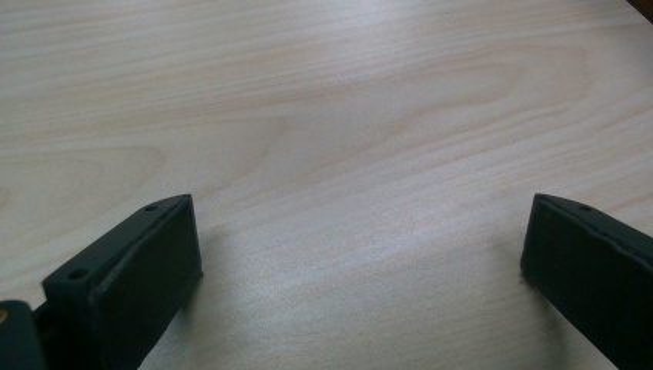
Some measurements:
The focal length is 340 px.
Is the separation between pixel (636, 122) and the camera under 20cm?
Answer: yes
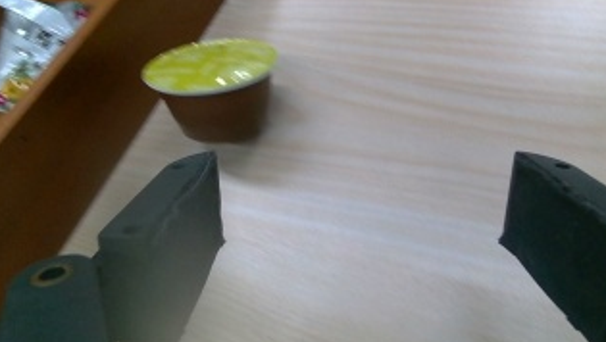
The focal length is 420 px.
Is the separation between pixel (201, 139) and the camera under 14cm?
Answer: no
